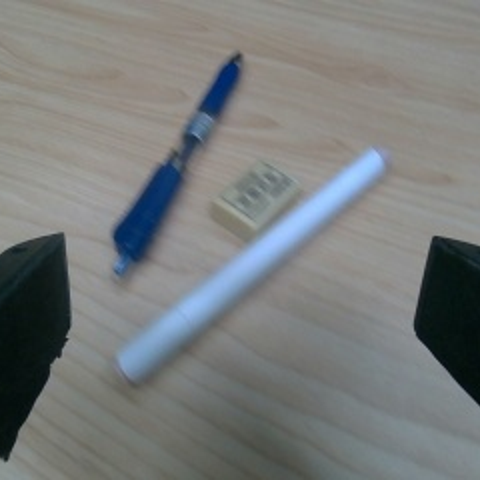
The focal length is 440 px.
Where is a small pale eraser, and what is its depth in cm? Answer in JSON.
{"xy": [261, 195], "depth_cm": 17.5}
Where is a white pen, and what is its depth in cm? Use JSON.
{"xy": [177, 327], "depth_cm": 14.6}
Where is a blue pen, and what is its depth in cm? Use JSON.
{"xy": [137, 227], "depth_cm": 17.1}
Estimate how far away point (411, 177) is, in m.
0.197
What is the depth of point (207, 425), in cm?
13.9
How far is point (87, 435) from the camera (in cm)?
13.7
